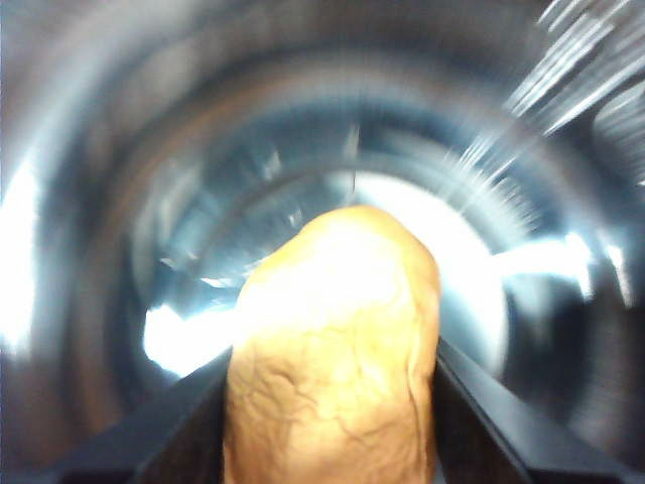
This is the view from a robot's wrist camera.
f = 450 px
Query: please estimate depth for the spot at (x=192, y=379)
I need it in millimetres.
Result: 98 mm, roughly.
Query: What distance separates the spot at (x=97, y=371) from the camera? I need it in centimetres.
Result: Its depth is about 16.6 cm.
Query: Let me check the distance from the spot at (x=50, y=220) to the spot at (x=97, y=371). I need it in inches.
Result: I'd say 2.3 in.
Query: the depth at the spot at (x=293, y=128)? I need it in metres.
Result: Roughly 0.175 m from the viewpoint.
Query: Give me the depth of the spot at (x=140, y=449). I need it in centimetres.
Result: Maybe 7.3 cm.
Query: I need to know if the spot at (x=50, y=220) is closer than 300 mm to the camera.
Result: Yes
